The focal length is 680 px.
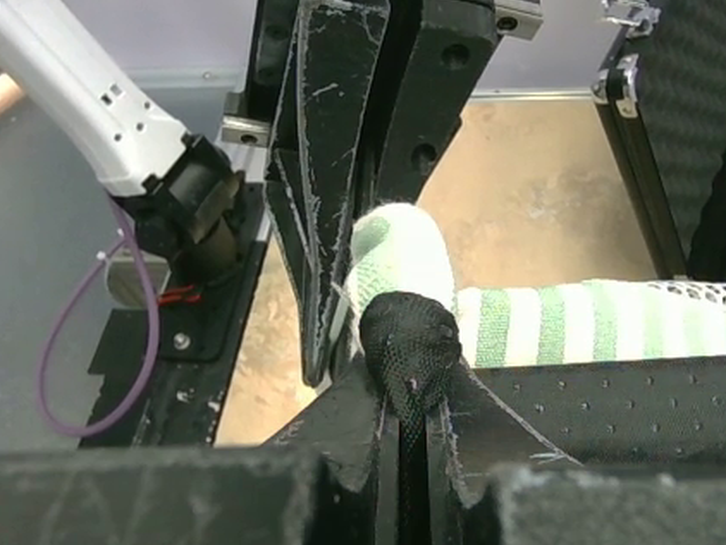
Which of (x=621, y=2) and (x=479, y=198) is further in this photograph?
(x=479, y=198)

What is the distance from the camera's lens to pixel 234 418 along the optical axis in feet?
1.86

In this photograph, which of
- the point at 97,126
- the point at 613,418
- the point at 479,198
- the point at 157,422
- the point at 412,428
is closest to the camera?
the point at 412,428

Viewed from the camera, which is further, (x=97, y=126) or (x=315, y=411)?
(x=97, y=126)

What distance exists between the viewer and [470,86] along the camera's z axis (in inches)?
7.28

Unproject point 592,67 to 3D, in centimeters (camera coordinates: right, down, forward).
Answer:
(25.6, -22.9, 73.0)

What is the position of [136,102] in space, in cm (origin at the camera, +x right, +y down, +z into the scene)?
(-16.4, -12.4, 50.4)

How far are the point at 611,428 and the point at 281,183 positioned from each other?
0.14 meters

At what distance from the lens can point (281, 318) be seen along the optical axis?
0.61 meters

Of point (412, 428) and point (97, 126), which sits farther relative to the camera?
point (97, 126)

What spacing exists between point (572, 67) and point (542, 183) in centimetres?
17.6

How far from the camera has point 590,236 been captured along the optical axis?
23.72 inches

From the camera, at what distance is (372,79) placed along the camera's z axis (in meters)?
0.18

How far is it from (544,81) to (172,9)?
0.43m

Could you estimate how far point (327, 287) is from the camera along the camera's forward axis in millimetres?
205

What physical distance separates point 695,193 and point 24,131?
0.73 meters

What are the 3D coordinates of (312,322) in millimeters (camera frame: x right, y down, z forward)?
(-15, 15, 212)

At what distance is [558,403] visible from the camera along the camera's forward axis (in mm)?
145

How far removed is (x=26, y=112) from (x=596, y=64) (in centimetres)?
67.0

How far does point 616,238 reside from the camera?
0.60 meters

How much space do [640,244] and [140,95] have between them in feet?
1.42

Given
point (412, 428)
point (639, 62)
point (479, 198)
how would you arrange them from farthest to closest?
point (479, 198) > point (639, 62) > point (412, 428)

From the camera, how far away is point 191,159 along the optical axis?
0.54 m
